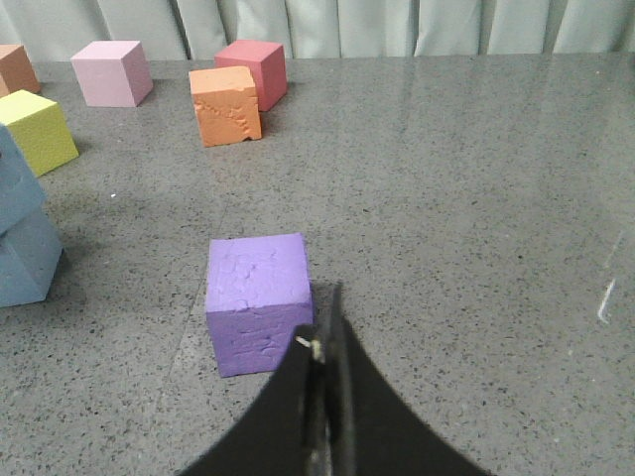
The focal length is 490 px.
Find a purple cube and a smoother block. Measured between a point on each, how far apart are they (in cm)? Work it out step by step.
Purple cube: at (259, 290), depth: about 27.4 cm
Smoother block: at (263, 57), depth: about 54.8 cm
Difference in the image plane: about 22.7 cm
Depth difference = 54.8 - 27.4 = 27.4 cm
Straight-line distance = sqrt(difference in the image plane^2 + depth difference^2) = sqrt(22.7^2 + 27.4^2) = 35.6 cm
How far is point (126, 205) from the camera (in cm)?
44.2
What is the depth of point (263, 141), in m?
0.524
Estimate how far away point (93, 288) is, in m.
0.363
